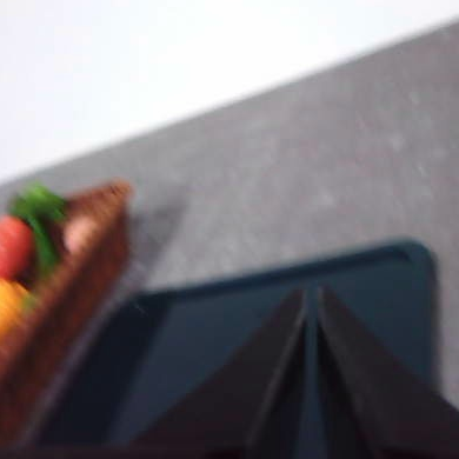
Question: How far do I shift left or right to line up with the basket @ 30,365 (centimeters)? Return JSON. Use signs: + is right.
Answer: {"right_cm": -20.1}

Question: Is the gripper going to be short of the basket @ 30,365 even after moving 10 cm in the direction it points? Return JSON.
Answer: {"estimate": true}

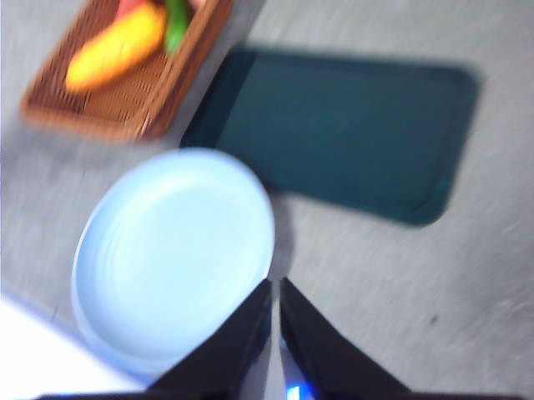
Question: How far do I shift left or right to line up with the tray @ 334,134 (centimeters)? Return JSON. Count right as positive.
Answer: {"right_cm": 5.6}

Question: Is the gripper going to be short of the tray @ 334,134 even after moving 40 cm in the direction it points? Return JSON.
Answer: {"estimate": false}

